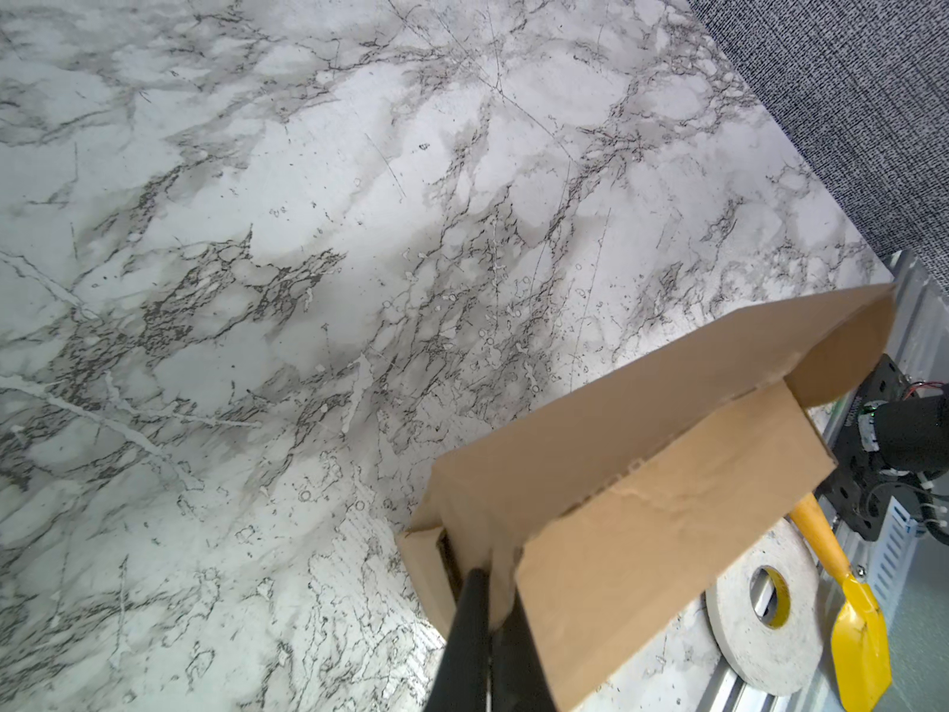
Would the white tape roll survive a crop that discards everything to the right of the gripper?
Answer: No
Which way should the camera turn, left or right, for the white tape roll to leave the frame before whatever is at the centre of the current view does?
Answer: Left
